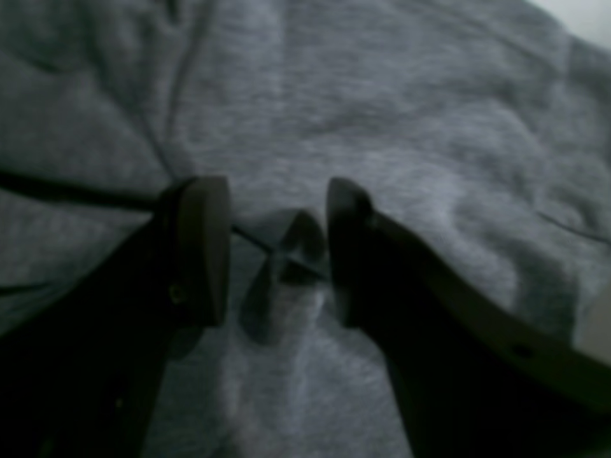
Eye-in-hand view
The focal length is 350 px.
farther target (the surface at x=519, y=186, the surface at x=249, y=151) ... surface at x=519, y=186
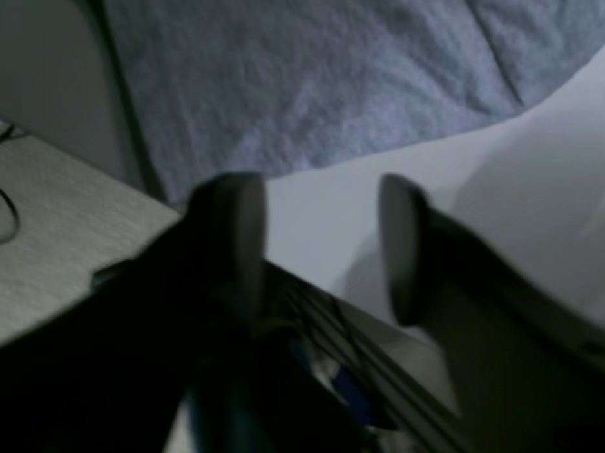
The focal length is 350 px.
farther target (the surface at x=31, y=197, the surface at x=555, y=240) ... surface at x=31, y=197
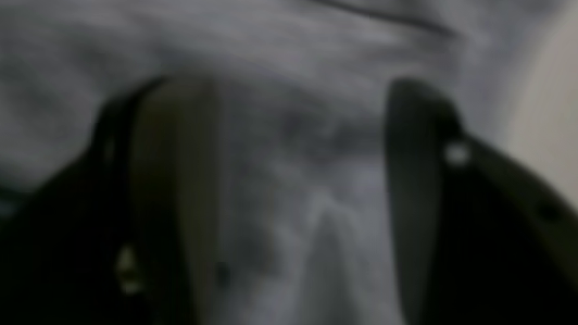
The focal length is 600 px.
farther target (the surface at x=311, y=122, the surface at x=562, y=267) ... surface at x=311, y=122
